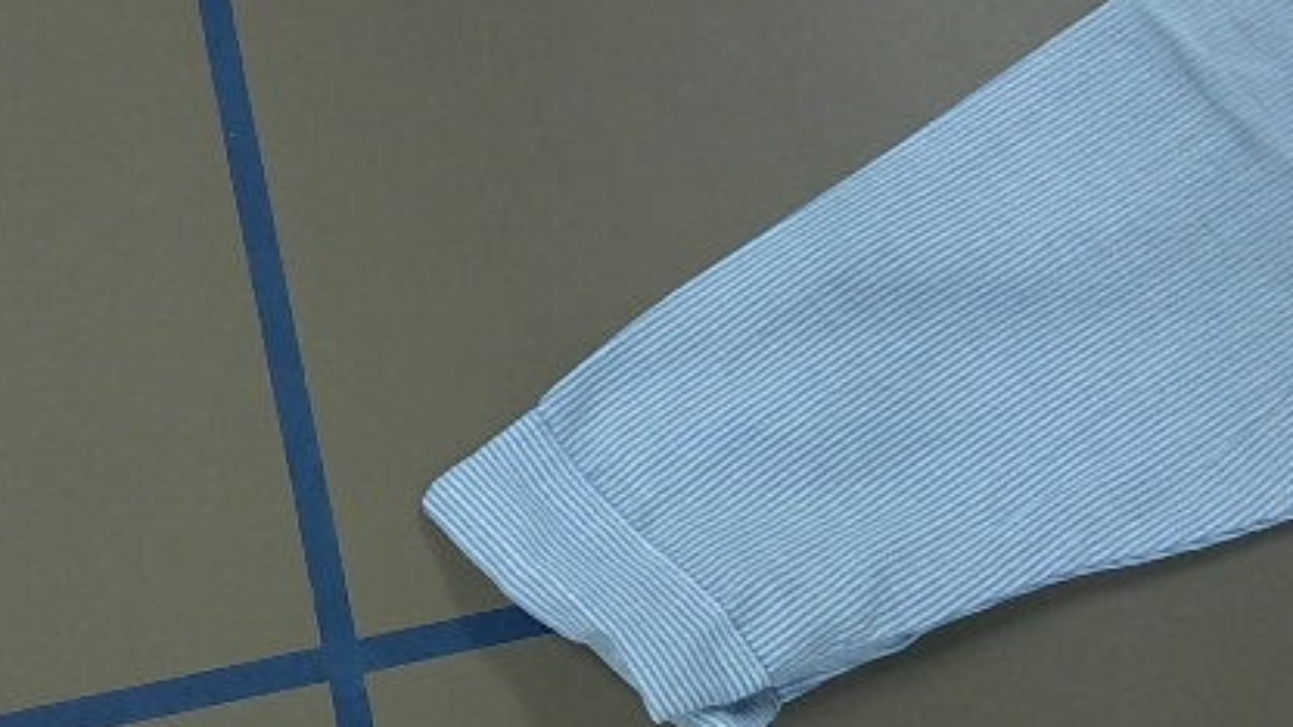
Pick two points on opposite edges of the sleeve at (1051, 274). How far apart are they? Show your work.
Real size: about 15.3 cm
Edge pixels: (957, 109), (1206, 543)
Size in the image = sqrt((1206 - 957)^2 + (543 - 109)^2) = 500 px
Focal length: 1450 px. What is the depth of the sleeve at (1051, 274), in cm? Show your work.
Distance = focal length * real size / size in the image = 1450 * 15.3 / 500 = 44.4 cm
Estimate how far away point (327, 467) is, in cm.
41.8
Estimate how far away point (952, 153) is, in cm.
45.2
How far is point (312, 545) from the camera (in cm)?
41.2
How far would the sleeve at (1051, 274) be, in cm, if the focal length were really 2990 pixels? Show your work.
Distance = focal length * real size / size in the image = 2990 * 15.3 / 500 = 91.5 cm
